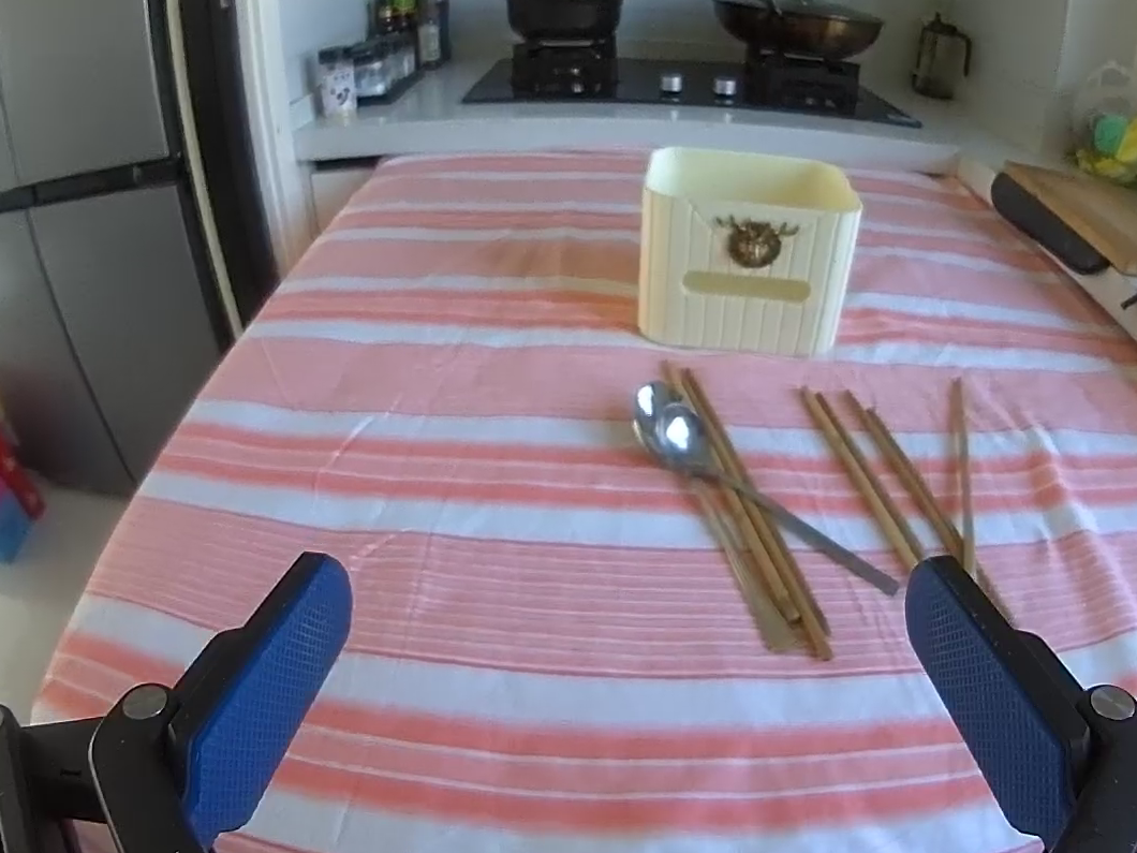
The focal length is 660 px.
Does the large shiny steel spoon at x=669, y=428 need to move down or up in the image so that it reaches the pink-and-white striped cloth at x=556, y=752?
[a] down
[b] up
[a]

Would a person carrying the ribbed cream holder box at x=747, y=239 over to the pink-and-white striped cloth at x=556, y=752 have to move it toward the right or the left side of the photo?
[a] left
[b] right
[a]

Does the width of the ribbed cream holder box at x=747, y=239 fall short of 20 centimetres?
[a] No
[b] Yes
[b]

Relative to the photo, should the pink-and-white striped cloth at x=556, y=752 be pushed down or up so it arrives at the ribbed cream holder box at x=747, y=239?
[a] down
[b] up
[b]

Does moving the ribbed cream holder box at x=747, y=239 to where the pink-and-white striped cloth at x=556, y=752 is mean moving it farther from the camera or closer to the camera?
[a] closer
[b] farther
[a]

